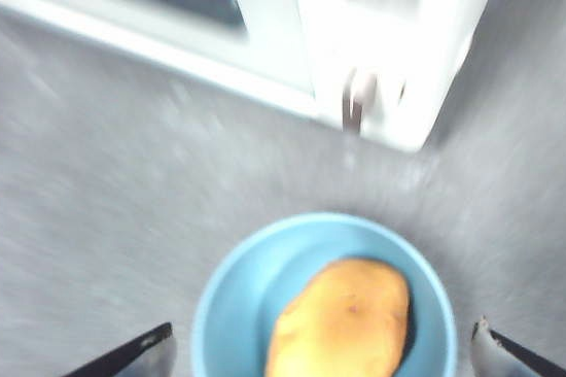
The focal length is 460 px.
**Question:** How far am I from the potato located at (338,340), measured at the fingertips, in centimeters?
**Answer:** Around 8.5 cm to the potato located at (338,340).

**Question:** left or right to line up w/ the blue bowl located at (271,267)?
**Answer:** Left for the blue bowl located at (271,267).

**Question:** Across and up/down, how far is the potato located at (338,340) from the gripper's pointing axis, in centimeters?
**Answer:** The alignment correction needed for the potato located at (338,340) in the gripper's frame is 0.7 cm to the right and 4.7 cm down.

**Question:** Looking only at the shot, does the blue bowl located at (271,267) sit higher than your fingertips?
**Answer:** Yes.

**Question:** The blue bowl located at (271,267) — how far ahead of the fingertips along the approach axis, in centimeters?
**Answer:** The blue bowl located at (271,267) is 11.7 cm ahead.

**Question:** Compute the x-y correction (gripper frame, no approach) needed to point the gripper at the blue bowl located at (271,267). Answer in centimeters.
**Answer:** To center the blue bowl located at (271,267) on the tool axis, the gripper moves 2.9 cm to the left and 3.0 cm down.

